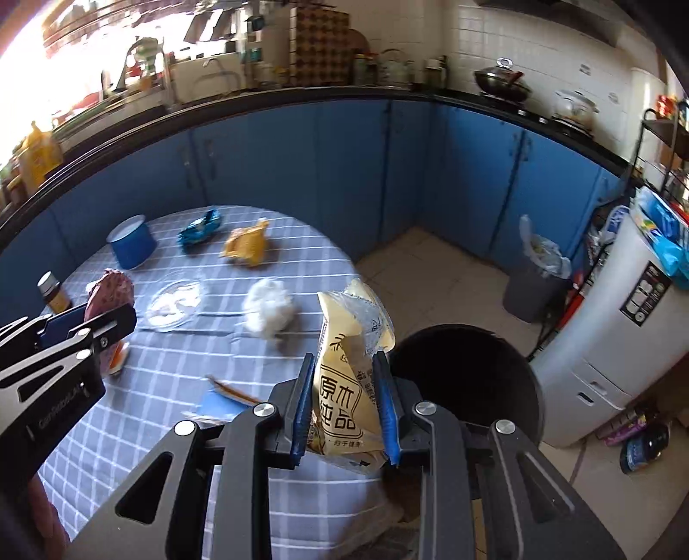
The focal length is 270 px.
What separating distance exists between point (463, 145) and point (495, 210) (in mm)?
344

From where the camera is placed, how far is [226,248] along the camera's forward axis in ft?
0.972

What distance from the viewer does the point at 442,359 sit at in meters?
0.365

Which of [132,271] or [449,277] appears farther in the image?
[449,277]

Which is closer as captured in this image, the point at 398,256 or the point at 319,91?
the point at 319,91

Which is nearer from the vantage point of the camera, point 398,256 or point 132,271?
point 132,271

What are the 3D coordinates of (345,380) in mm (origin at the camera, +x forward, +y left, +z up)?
(92, 0, -31)

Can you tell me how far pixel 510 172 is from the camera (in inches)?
36.08

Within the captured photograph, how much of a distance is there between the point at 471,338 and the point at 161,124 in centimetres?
71.6

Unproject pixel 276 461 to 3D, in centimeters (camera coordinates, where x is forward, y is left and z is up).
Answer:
(6.1, 1.9, -4.7)

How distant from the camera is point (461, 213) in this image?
4.037 ft

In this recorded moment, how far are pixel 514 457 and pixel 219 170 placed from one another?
71.2 centimetres

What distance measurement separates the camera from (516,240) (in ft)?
3.499

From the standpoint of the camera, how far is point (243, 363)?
21.5 centimetres

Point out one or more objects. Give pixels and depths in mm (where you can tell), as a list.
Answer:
- yellow snack bag (345,388): 91 mm
- white appliance (620,345)

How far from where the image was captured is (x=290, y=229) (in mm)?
358

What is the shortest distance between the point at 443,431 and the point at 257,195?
74.8cm

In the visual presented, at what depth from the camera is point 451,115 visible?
961 mm
